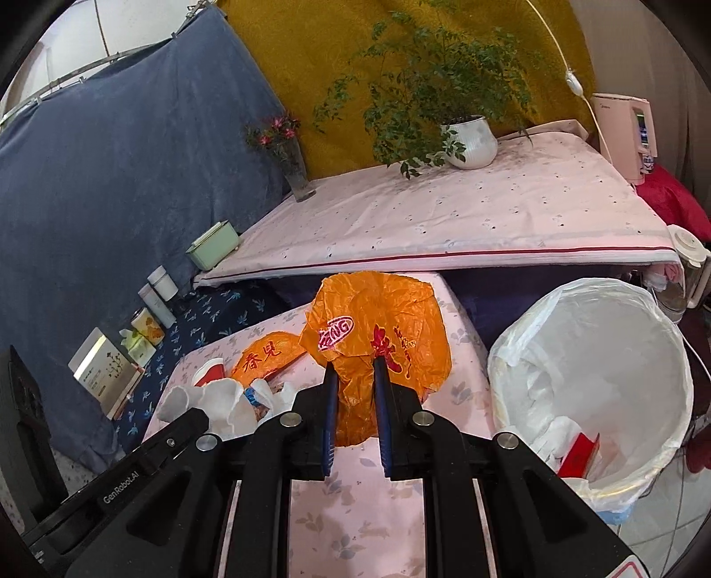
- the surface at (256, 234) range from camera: 102 centimeters
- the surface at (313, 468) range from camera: 6 centimeters
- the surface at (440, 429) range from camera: 7 centimeters
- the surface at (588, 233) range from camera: 29 centimeters
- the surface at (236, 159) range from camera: 103 centimeters
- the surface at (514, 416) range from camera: 21 centimeters
